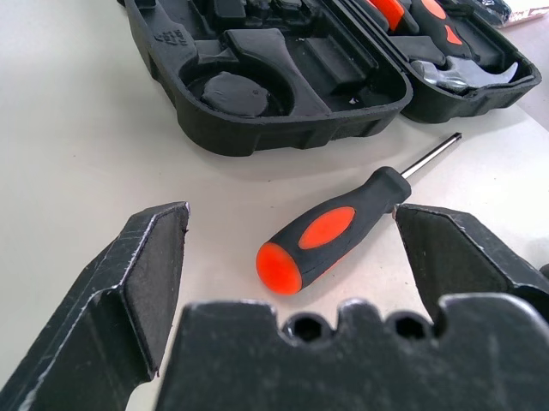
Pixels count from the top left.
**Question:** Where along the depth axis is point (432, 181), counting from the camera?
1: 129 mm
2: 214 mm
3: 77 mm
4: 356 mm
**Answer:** 2

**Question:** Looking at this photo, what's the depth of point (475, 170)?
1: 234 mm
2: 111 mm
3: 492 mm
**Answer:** 1

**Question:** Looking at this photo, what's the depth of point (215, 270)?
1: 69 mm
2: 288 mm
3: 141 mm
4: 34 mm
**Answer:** 3

